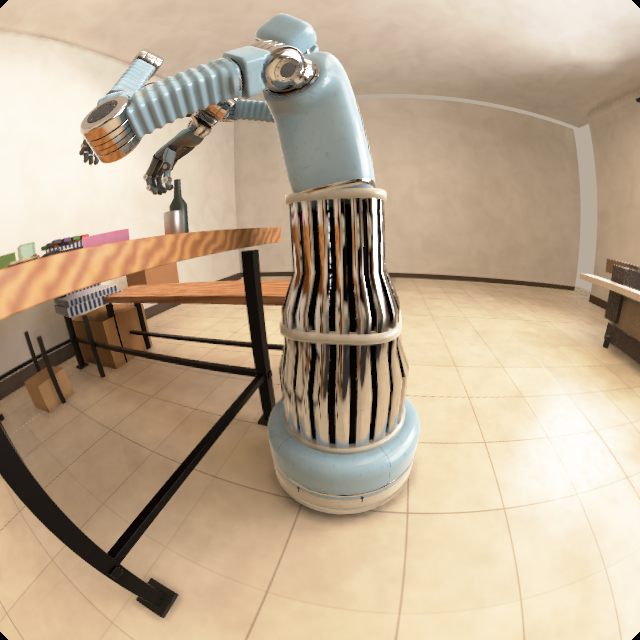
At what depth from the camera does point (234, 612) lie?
336 millimetres

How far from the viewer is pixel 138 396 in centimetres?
120.5

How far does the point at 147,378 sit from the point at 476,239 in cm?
443.4

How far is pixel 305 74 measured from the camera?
1.181 ft

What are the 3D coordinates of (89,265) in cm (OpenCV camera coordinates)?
(-29.3, -6.9, 24.9)

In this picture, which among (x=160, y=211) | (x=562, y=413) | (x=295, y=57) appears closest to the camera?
(x=295, y=57)

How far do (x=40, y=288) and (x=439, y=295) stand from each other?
3312 millimetres

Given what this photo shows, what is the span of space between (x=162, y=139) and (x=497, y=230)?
4857 mm

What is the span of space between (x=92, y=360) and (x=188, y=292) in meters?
1.187

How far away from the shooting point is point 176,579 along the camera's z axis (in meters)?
0.392

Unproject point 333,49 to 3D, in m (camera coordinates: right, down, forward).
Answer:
(0.151, -3.028, 1.923)

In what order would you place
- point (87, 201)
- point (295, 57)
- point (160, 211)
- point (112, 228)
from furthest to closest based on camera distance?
point (160, 211) > point (112, 228) > point (87, 201) > point (295, 57)

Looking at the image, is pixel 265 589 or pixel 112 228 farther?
pixel 112 228

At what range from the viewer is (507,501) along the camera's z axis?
0.568 meters

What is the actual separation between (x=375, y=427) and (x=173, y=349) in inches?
67.33

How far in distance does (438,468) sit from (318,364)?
61.9cm

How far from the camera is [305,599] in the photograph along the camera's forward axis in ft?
1.279

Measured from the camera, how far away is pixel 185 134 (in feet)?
1.528

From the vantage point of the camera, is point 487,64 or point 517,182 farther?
point 517,182

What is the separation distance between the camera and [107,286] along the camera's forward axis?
1.478 m

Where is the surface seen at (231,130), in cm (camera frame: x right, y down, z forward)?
(-150.5, -322.4, 362.2)

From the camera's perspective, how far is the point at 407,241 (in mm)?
3884
